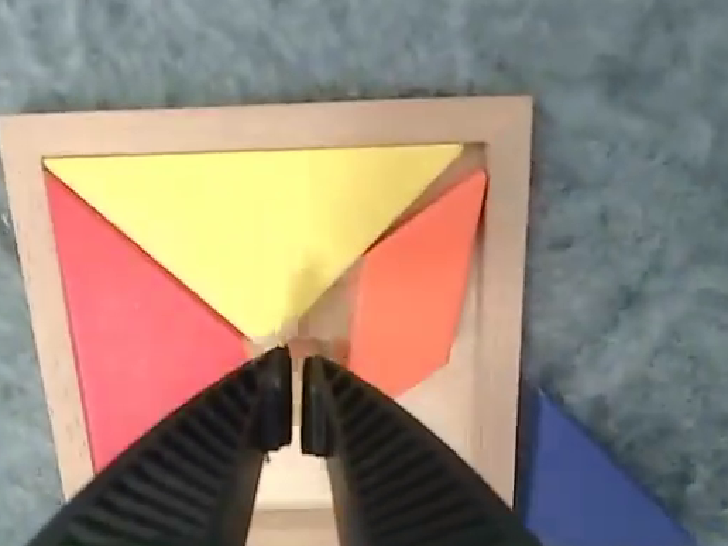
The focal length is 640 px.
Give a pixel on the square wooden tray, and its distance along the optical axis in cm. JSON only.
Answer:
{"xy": [510, 284], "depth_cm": 15.9}

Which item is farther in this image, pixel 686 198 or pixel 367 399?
pixel 686 198

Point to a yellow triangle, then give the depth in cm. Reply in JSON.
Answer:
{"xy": [254, 220], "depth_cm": 14.9}

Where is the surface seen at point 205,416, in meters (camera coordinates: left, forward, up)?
(0.026, 0.102, -0.023)

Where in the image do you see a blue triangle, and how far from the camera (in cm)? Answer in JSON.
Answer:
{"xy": [579, 486], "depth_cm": 17.5}

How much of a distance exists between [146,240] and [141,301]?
1.5 centimetres

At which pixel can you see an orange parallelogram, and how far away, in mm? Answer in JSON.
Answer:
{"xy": [411, 289], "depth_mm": 157}

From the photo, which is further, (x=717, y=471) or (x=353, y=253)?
(x=717, y=471)

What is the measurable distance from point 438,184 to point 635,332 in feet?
0.22

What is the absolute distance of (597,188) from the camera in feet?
0.52

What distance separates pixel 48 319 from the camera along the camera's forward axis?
15.7 cm

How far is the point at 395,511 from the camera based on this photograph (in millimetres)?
88

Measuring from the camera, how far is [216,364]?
16.0 centimetres

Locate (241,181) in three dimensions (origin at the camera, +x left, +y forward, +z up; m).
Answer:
(0.028, 0.146, 0.021)

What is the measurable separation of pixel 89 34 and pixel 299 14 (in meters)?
0.05

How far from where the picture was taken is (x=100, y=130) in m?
0.14

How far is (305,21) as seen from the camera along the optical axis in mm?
145

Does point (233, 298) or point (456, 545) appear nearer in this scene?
point (456, 545)

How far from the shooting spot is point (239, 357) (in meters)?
0.16

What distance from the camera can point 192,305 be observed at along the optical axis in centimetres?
15.5

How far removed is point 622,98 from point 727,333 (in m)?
0.07
